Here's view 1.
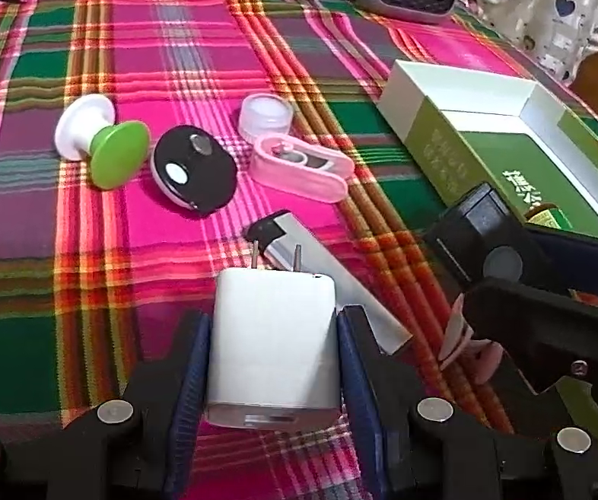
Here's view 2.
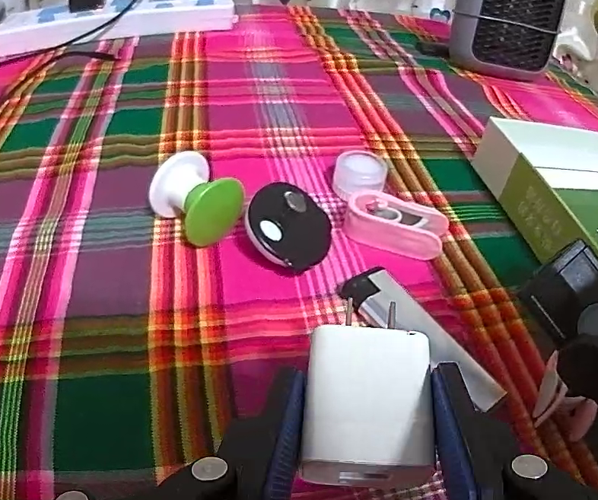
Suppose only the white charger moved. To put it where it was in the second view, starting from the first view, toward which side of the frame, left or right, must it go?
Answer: right
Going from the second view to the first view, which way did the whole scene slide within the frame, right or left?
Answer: left
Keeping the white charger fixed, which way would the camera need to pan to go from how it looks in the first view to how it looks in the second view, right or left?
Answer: left
